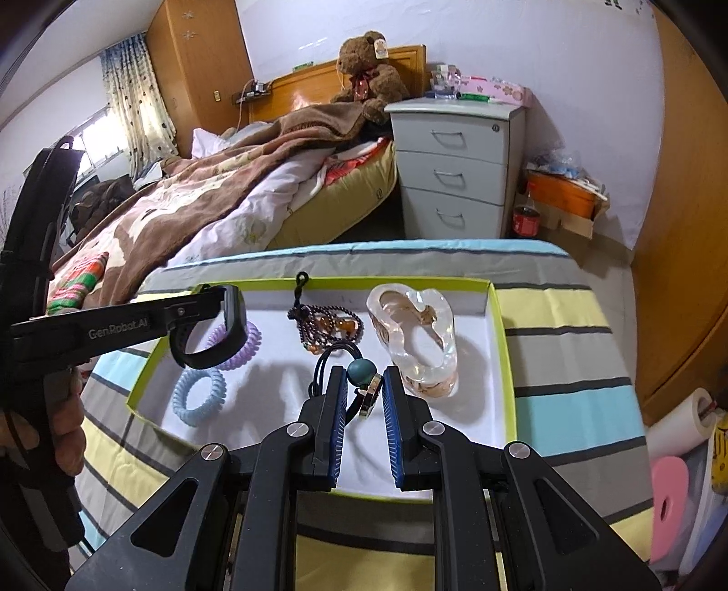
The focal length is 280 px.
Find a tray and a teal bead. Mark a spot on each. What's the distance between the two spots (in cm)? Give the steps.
Tray: at (266, 393), depth ≈ 19.4 cm
Teal bead: at (360, 372), depth ≈ 12.1 cm
Gap across the image ≈ 7.9 cm
Depth gap = 19.4 − 12.1 = 7.3 cm
Straight-line distance = √(gap across the image² + depth gap²) = √(7.9² + 7.3²) = 10.8 cm
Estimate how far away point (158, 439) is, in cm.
17.3
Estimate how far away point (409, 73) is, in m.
0.893
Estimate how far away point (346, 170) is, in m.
0.827
